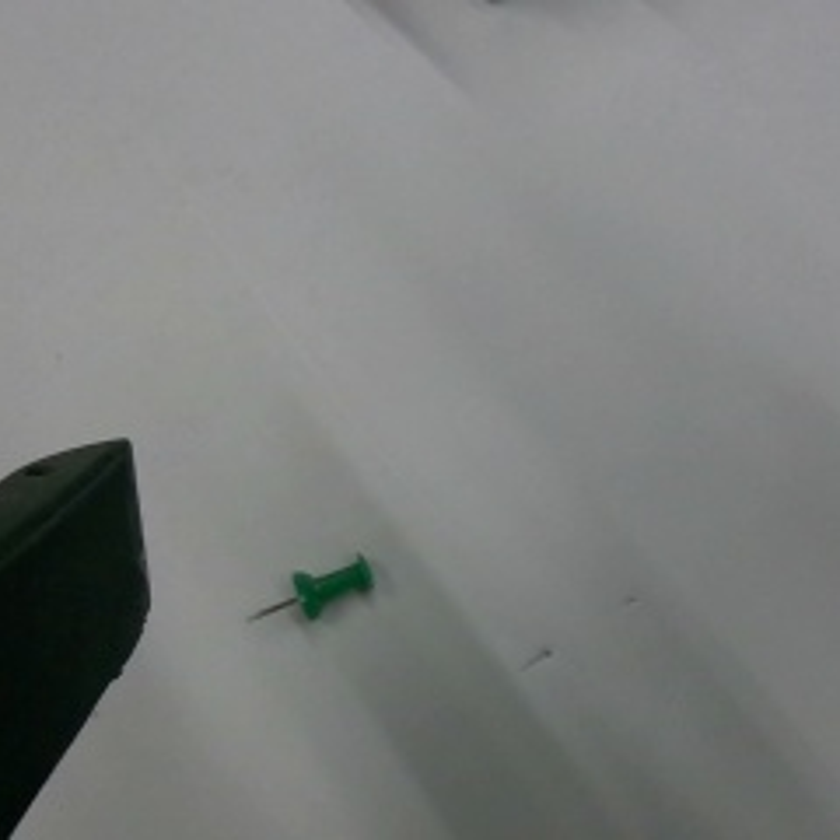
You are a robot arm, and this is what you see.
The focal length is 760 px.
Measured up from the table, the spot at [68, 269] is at 0.0 cm.
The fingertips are 2.9 cm off the table.
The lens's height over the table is 13.8 cm.
